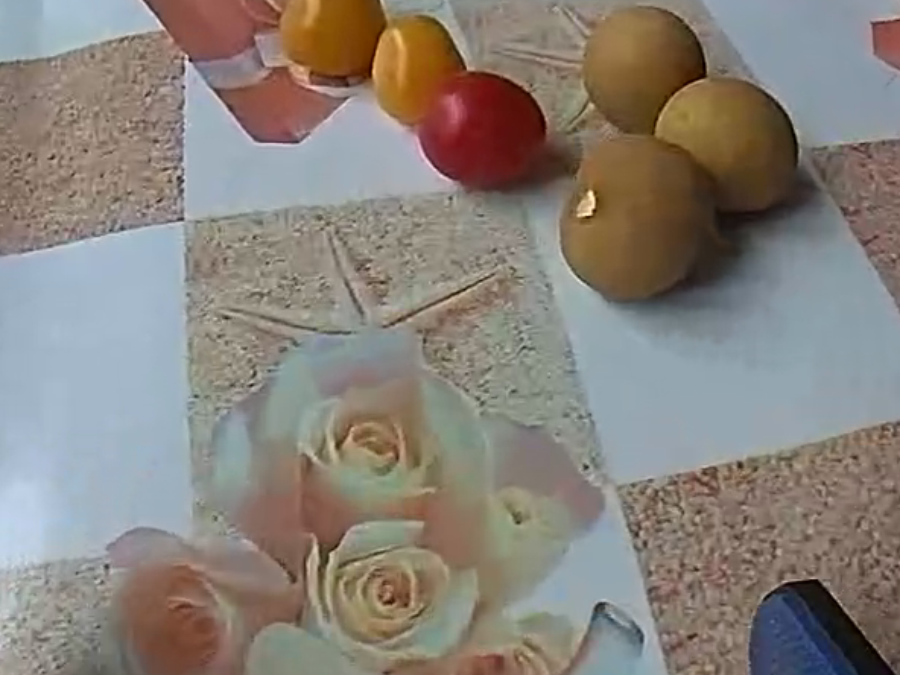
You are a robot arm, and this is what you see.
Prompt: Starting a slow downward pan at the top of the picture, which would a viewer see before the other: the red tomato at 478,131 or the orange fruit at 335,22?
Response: the orange fruit

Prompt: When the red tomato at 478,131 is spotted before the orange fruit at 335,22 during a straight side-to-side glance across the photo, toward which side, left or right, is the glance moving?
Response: left

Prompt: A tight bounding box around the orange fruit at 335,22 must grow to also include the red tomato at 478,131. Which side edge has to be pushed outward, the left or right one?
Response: right

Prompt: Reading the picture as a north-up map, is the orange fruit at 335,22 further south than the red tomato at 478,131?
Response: no

